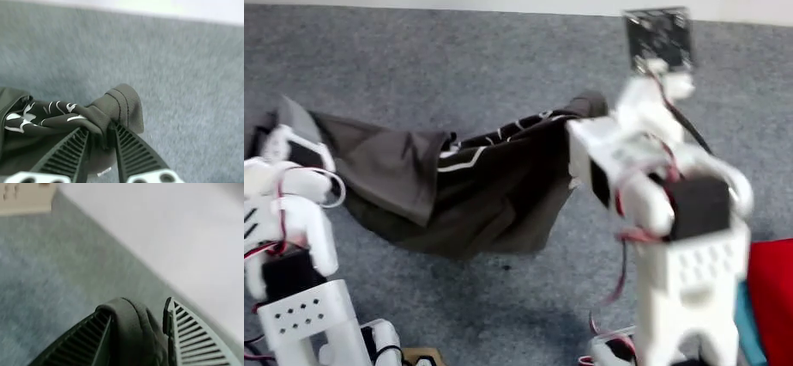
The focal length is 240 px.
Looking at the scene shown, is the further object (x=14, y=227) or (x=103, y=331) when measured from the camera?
(x=14, y=227)

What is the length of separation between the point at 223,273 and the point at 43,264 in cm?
31.4

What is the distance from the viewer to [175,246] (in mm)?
468

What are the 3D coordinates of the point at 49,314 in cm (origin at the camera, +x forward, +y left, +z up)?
(32.8, 9.6, -5.3)

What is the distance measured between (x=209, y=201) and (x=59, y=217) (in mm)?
286

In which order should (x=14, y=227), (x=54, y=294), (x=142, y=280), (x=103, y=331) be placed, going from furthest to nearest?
(x=142, y=280) → (x=14, y=227) → (x=54, y=294) → (x=103, y=331)

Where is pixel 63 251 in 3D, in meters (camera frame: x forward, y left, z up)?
(0.426, 0.101, 0.039)

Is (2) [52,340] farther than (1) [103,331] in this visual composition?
Yes

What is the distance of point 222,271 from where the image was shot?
442mm

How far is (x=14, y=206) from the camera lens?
422 millimetres

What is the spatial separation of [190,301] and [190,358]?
0.426 m

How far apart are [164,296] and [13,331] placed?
27.6 centimetres

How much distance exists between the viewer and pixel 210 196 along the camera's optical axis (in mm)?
406

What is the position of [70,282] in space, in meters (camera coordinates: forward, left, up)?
(0.384, 0.080, -0.013)

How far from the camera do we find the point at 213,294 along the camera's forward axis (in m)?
0.466

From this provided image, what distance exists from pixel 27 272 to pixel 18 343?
0.113 meters

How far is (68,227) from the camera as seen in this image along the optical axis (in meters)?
0.481

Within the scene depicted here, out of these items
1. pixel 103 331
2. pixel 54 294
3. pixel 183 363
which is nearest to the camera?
pixel 183 363

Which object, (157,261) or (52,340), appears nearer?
(52,340)

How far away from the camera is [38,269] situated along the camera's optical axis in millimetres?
373

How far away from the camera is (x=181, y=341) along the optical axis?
0.313 feet

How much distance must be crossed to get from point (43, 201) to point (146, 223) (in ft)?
0.645

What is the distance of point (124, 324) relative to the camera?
0.399ft
